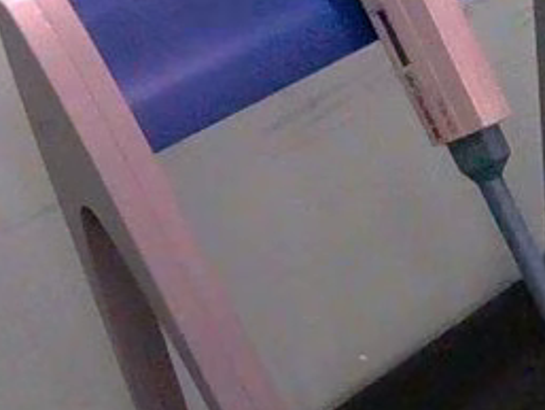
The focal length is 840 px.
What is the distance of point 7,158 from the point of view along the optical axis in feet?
1.23

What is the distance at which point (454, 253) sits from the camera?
50.3 cm

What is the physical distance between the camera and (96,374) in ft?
1.38

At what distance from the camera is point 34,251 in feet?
1.28

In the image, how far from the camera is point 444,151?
0.49 metres

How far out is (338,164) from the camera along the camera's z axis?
1.503 feet

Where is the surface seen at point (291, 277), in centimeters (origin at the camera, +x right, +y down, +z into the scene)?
(0.9, 3.8, 45.5)

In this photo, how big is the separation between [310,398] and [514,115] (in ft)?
0.63

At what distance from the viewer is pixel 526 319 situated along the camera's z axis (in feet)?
1.18

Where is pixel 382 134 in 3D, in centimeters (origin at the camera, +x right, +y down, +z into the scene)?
(5.8, -3.8, 46.8)

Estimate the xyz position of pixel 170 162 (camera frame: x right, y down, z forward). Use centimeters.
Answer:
(-5.0, -2.1, 40.9)

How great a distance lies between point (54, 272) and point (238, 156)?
0.11m

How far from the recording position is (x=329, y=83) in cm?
44.6

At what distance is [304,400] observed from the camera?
0.47 m
